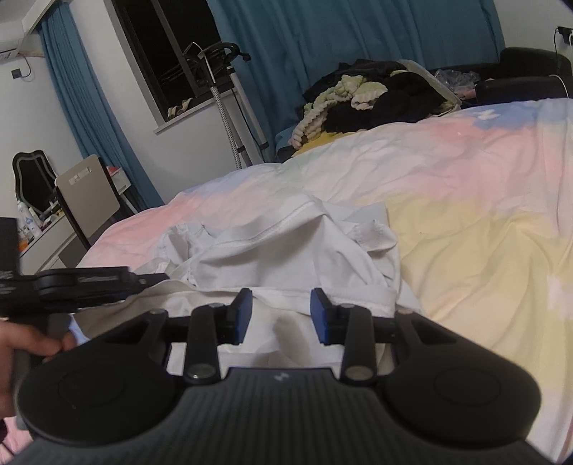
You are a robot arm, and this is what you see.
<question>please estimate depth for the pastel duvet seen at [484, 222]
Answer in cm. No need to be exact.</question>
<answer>23</answer>
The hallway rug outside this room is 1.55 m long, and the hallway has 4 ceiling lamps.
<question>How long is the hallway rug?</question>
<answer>1.55 m</answer>
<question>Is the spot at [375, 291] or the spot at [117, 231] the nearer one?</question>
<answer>spot at [375, 291]</answer>
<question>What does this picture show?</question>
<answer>A black gripper is in front of a bed with a crumpled white cloth on it, in a room with curtains and a pile of clothes in the background.</answer>
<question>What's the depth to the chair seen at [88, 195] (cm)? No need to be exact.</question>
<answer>106</answer>
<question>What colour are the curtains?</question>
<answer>Blue</answer>
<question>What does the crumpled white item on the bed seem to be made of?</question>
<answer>It seems to be made of soft fabric.</answer>
